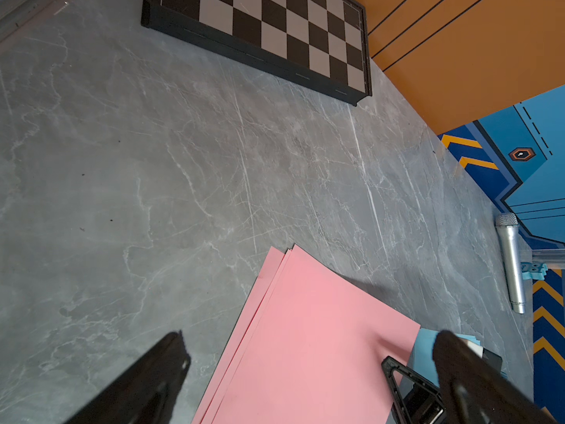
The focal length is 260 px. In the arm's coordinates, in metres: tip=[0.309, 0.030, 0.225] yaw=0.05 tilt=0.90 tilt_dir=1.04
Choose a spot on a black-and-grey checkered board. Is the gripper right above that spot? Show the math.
Black-and-grey checkered board: pixel (269, 6)
Going straight down, the gripper lands at: (192, 295)
Error right in the picture ≈ 0.049 m
Error up in the picture ≈ 0.326 m
Picture right, in the arm's axes = (cos(yaw), sin(yaw)) = (cos(0.05), sin(0.05)) = (0.999, 0.050)
Picture up, in the arm's axes = (-sin(yaw), cos(yaw)) = (-0.050, 0.999)
Move = error right × picture right + error up × picture up = 0.049 × (0.999, 0.050) + 0.326 × (-0.050, 0.999) = (0.033, 0.328) m
Target = tip + move = (0.309, 0.030) + (0.033, 0.328) = (0.342, 0.358) m
Distance to move = √(0.033² + 0.328²) = 0.330 m
Lined up (within 0.02 m)? 0.330 ≥ 0.02, so no
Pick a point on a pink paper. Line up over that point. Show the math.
Pink paper: pixel (307, 385)
Going straight down, the gripper lands at: (192, 295)
Error right in the picture ≈ 0.141 m
Error up in the picture ≈ -0.105 m
Picture right, in the arm's axes = (cos(yaw), sin(yaw)) = (cos(0.05), sin(0.05)) = (0.999, 0.050)
Picture up, in the arm's axes = (-sin(yaw), cos(yaw)) = (-0.050, 0.999)
Move = error right × picture right + error up × picture up = 0.141 × (0.999, 0.050) + (-0.105) × (-0.050, 0.999) = (0.146, -0.098) m
Target = tip + move = (0.309, 0.030) + (0.146, -0.098) = (0.455, -0.068) m
Distance to move = √(0.146² + (-0.098)²) = 0.176 m
Lined up already (within 0.02 m)? 0.176 ≥ 0.02, so no
